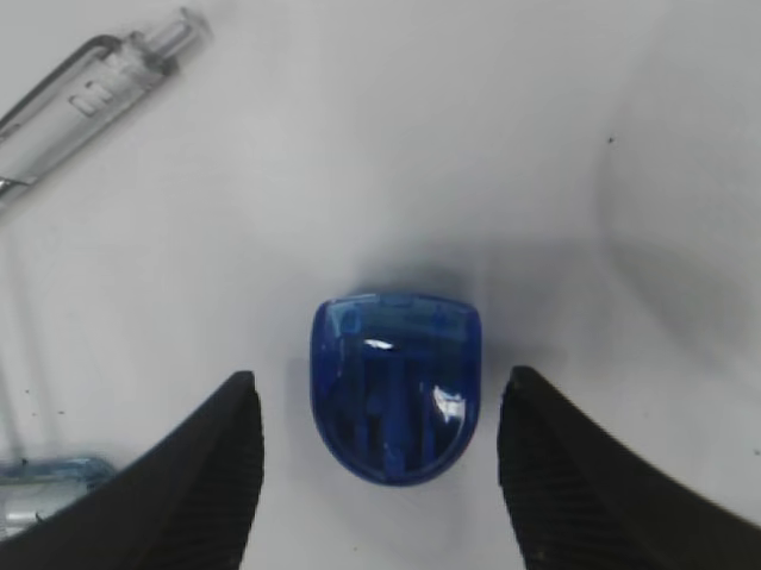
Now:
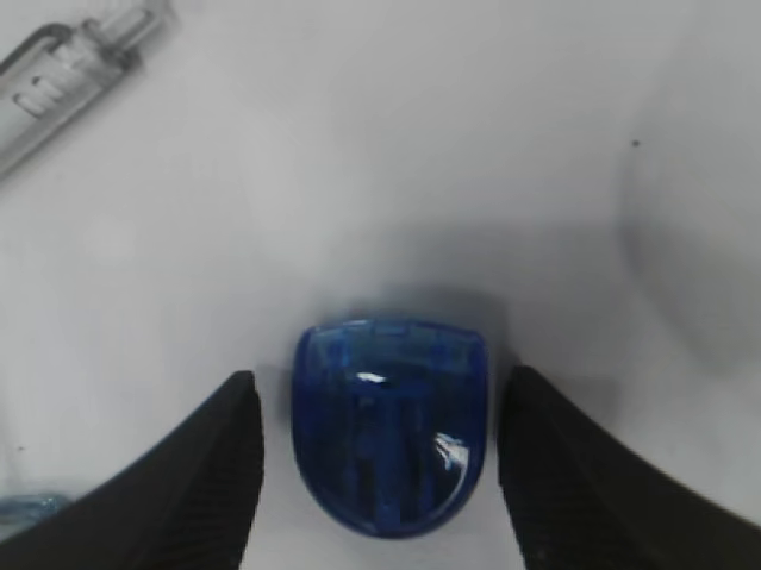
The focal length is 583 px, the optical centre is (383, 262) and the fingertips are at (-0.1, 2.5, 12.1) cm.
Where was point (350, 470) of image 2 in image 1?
[361, 425]
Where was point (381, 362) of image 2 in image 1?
[389, 330]
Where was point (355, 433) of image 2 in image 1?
[365, 393]
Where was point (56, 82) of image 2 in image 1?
[106, 85]
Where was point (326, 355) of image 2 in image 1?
[341, 324]
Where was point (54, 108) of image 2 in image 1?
[102, 109]
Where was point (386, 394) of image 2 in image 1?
[393, 358]
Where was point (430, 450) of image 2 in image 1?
[431, 406]
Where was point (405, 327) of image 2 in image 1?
[409, 300]
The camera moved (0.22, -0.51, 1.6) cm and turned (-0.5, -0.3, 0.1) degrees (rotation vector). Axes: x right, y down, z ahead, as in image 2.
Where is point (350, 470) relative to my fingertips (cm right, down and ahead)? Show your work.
Match in image 1: (361, 425)
Lens distortion: small
Without the rotation = (361, 425) rotated by (0.5, 0.3, -0.1) degrees = (364, 420)
Shift in y = 420 - 470 = -50 px
Pixels from centre = 420 - 262 = 158 px
Depth = (focal length × move down - pixels from centre × move ahead) / shift = (583 × (-0.51) - 158 × 1.6) / (-50) = (-297.33 - 252.8) / (-50) = -550.13 / (-50) = 11.0 cm
Right of the camera = (x - centre x) × depth / focal length = (350 - 383) × 11.0 / 583 = -0.6 cm
Down from the camera = (y - centre y) × depth / focal length = (470 - 262) × 11.0 / 583 = 3.9 cm
Offset = (right, down, depth) - fingertips = (-0.6, 3.9, 11.0) - (-0.1, 2.5, 12.1) = (-0.5, 1.4, -1.1) cm
Between the fingers? yes
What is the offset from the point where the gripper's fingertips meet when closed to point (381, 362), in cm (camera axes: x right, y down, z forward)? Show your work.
Match in image 1: (389, 330)
Lens distortion: small
Without the rotation = (389, 330) rotated by (0.5, 0.3, -0.1) degrees = (392, 325)
Shift in y = 325 - 362 = -37 px
Pixels from centre = 325 - 262 = 63 px
Depth = (focal length × move down - pixels from centre × move ahead) / shift = (583 × (-0.51) - 63 × 1.6) / (-37) = (-297.33 - 100.8) / (-37) = -398.13 / (-37) = 10.8 cm
Right of the camera = (x - centre x) × depth / focal length = (381 - 383) × 10.8 / 583 = 0.0 cm
Down from the camera = (y - centre y) × depth / focal length = (362 - 262) × 10.8 / 583 = 1.9 cm
Offset = (right, down, depth) - fingertips = (0.0, 1.9, 10.8) - (-0.1, 2.5, 12.1) = (0.1, -0.6, -1.3) cm
Between the fingers? maybe
